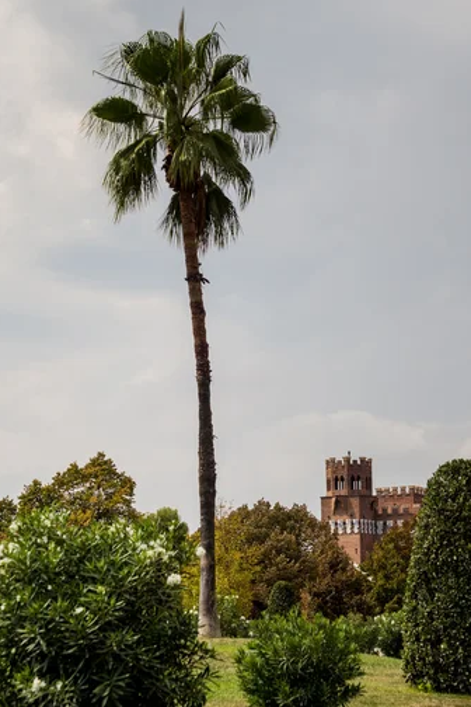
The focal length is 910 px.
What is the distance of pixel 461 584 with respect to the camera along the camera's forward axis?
14.2 m

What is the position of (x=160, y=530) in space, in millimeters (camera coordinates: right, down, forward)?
(-773, 1825, 9364)

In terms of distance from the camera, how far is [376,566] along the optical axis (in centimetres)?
5132

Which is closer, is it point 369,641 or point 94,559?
point 94,559

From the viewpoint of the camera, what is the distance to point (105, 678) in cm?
820

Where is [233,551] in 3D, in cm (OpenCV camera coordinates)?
(-8, 763, 3500)

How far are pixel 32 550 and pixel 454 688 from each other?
835cm

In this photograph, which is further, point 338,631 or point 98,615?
point 338,631

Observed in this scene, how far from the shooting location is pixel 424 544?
1459 cm

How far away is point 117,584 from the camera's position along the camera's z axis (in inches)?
337

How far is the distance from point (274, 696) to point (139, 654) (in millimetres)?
3650

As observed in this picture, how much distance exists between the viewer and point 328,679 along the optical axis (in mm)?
11338

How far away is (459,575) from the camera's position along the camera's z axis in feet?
46.7

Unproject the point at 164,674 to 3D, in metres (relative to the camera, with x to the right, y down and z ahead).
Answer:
(-0.67, 3.04, 8.66)

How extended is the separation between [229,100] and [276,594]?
52.6 ft

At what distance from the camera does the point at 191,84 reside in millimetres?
21387

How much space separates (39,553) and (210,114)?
575 inches

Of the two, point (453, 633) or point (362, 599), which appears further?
point (362, 599)

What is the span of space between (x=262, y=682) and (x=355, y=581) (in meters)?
38.2

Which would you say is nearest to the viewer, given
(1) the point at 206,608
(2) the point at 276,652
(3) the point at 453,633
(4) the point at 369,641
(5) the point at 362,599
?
(2) the point at 276,652

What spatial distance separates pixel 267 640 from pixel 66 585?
3.83 metres

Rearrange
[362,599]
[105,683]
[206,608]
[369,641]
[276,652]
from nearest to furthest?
[105,683]
[276,652]
[206,608]
[369,641]
[362,599]

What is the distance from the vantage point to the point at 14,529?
9255 millimetres
